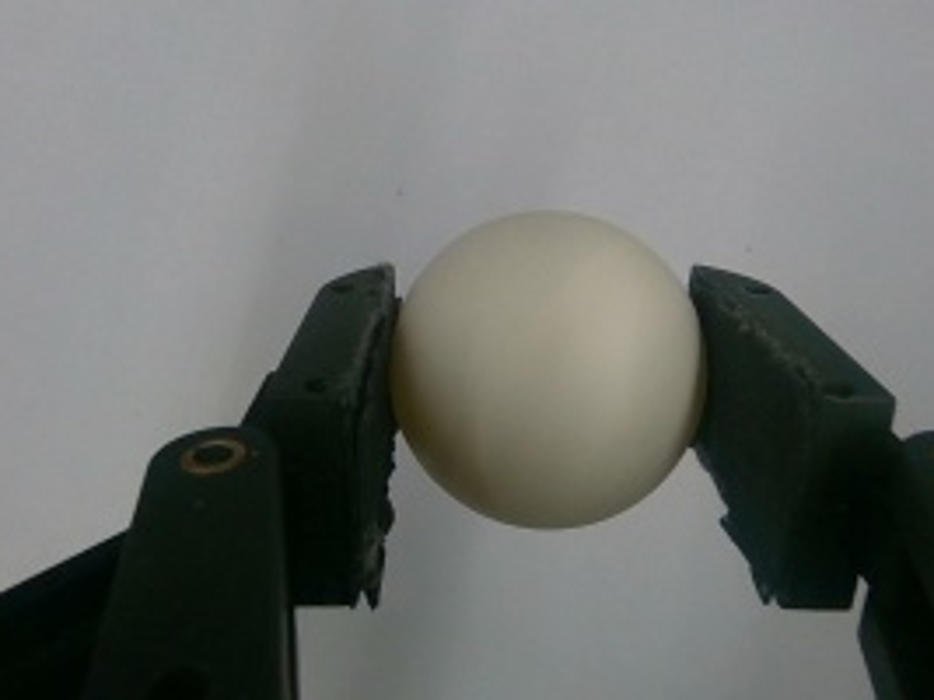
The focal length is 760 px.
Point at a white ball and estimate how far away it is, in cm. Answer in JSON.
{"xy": [543, 334], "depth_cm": 7.2}
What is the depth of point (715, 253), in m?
0.260
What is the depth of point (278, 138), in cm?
29.8
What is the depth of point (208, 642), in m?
0.048
